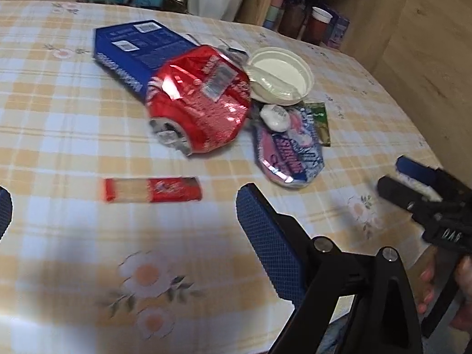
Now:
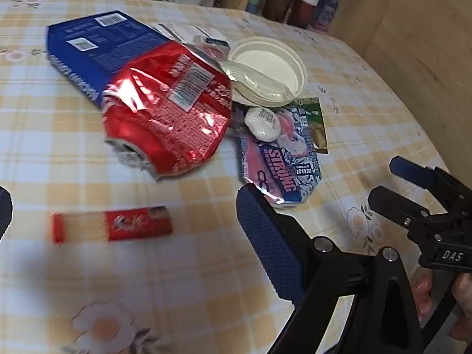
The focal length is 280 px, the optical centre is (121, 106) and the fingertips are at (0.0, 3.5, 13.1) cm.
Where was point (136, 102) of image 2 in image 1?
[175, 92]
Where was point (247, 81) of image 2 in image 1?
[262, 82]
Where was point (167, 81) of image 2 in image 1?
[200, 76]
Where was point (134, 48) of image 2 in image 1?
[169, 52]
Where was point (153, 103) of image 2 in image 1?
[188, 94]
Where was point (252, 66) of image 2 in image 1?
[267, 70]
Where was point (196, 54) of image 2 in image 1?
[224, 56]
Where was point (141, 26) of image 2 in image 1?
[174, 34]
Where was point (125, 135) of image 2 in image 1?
[167, 115]
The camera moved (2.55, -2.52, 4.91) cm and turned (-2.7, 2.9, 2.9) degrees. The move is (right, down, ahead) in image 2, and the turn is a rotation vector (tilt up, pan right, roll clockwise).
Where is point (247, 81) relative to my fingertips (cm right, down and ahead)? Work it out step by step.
In image 1: (262, 82)
Lens distortion: too large to triangulate
Depth ≈ 24.7 cm
Right of the camera ≈ 11.9 cm
Down from the camera ≈ -2.4 cm
From the fingertips = (right, down, depth) − fingertips = (11.9, -2.4, 24.7) − (0.0, 3.5, 13.1) = (11.9, -5.9, 11.6) cm
Between the fingers? no
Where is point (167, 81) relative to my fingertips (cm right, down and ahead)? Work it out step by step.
In image 1: (200, 76)
Lens distortion: small
Without the rotation = (200, 76) rotated by (2.7, -2.9, -2.9) degrees = (183, 59)
Shift in y = 59 − 81 = -22 px
Pixels from centre = 59 − 106 = -47 px
Depth = (focal length × move down − pixels from centre × move ahead) ÷ shift = (280 × (-2.52) − (-47) × 4.91) ÷ (-22) = (-705.6 − (-230.77)) ÷ (-22) = -474.83 ÷ (-22) = 21.6 cm
Right of the camera = (x − centre x) × depth ÷ focal length = (167 − 121) × 21.6 ÷ 280 = 3.5 cm
Down from the camera = (y − centre y) × depth ÷ focal length = (81 − 106) × 21.6 ÷ 280 = -1.9 cm
From the fingertips = (right, down, depth) − fingertips = (3.5, -1.9, 21.6) − (0.0, 3.5, 13.1) = (3.5, -5.4, 8.5) cm
Between the fingers? no
